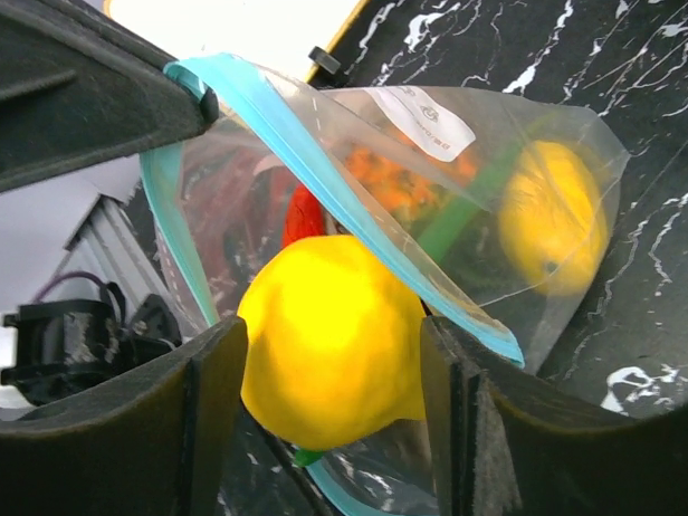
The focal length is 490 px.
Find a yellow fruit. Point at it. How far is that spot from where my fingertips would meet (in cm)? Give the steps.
Where the fingertips would meet: at (332, 325), depth ≈ 14.9 cm
Yellow fruit: at (330, 312), depth ≈ 15.1 cm
Ahead = object depth - fingertip depth = 15.1 - 14.9 = 0.2 cm
Right of the fingertips ≈ -0.1 cm
Down from the fingertips ≈ -0.4 cm
Straight-line distance = sqrt(ahead^2 + right^2 + down^2) = sqrt(0.2^2 + (-0.1)^2 + (-0.4)^2) = 0.5 cm
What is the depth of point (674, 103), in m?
0.308
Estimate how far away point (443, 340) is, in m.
0.118
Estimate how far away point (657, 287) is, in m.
0.285
